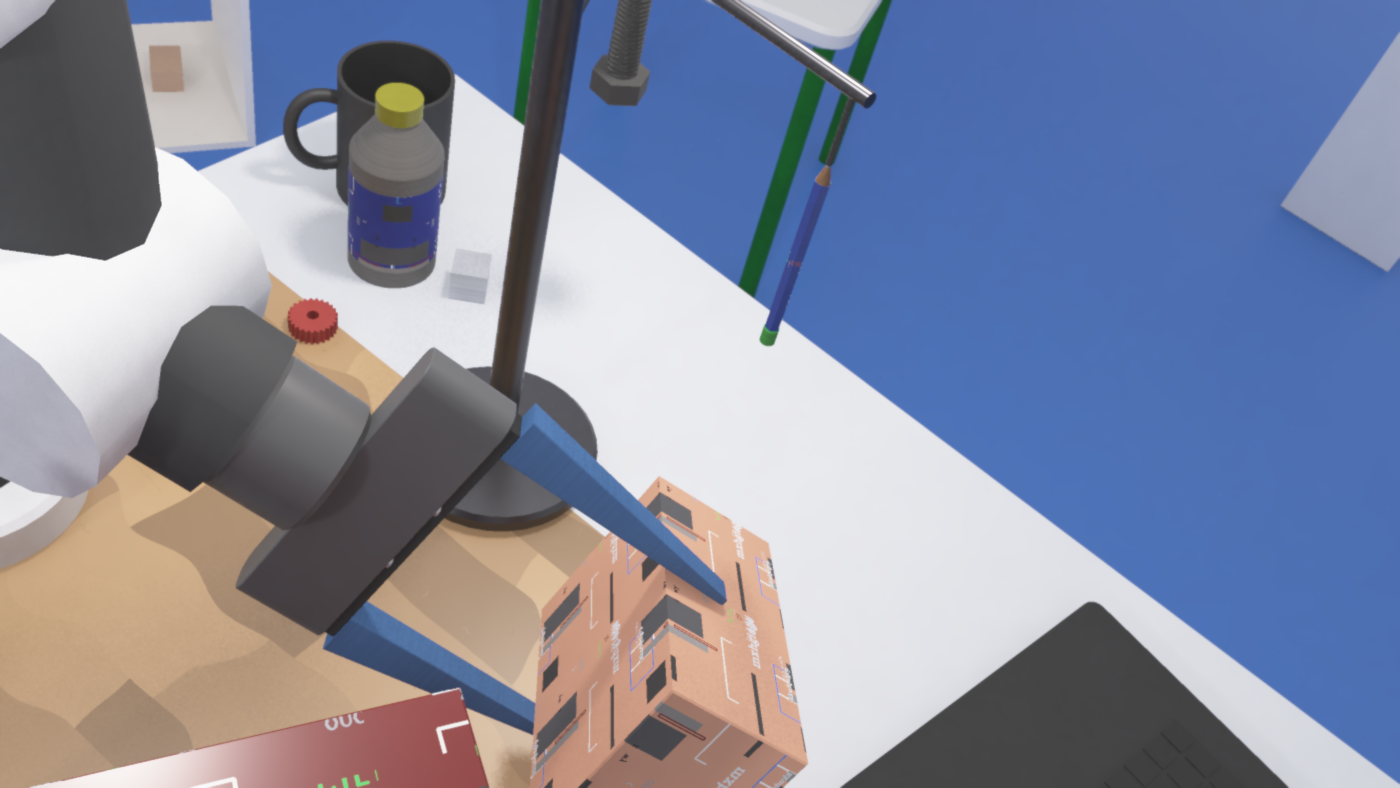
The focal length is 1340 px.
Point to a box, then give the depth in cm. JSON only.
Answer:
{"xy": [667, 666], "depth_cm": 53.8}

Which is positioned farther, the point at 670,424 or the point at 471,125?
the point at 471,125

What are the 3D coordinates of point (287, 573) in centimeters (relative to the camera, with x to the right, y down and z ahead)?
(-17.4, 7.6, 56.3)

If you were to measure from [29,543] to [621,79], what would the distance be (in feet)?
1.394

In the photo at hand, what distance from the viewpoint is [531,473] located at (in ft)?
1.810

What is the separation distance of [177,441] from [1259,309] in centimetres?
200.9

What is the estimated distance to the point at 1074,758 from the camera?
0.781 m

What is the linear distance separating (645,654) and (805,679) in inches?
10.01

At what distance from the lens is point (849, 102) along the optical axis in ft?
1.656

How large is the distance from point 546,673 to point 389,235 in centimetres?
37.6

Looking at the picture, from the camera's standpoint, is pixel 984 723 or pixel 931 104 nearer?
pixel 984 723

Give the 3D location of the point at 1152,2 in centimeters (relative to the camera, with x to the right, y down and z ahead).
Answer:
(94.7, -82.0, 279.8)

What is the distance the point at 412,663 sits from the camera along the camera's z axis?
59.7 cm

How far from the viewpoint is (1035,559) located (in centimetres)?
89.1

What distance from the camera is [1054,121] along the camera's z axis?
7.933 feet

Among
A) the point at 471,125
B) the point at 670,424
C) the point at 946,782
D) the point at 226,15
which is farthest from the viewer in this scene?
the point at 226,15

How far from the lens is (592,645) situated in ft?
2.010

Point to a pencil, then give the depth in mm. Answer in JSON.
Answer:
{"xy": [796, 257], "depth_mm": 560}

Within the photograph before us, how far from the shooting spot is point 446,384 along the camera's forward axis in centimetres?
52.7
